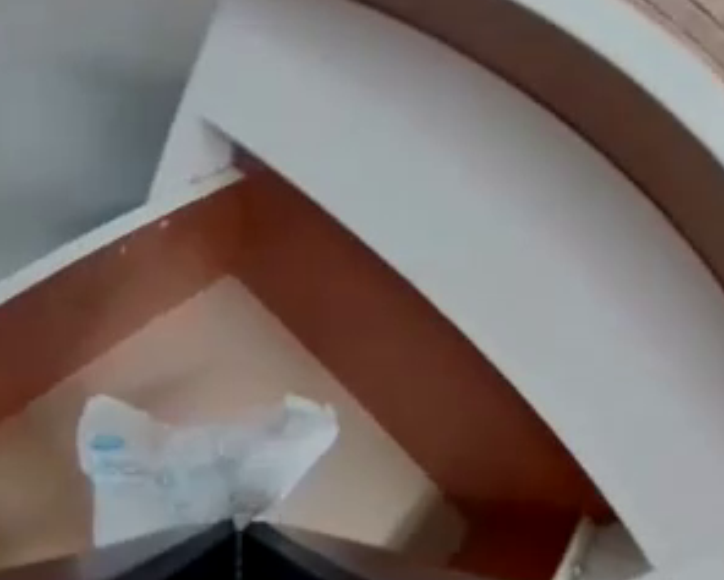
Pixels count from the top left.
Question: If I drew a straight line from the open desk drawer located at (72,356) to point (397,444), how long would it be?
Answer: 23.8 cm

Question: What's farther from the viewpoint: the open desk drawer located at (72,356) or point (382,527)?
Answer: Point (382,527)

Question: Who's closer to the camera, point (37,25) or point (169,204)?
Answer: Point (169,204)

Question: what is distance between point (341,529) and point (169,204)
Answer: 23.1 cm

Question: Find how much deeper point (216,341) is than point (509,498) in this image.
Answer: 4.0 cm

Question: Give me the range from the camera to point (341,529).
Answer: 21.2 cm

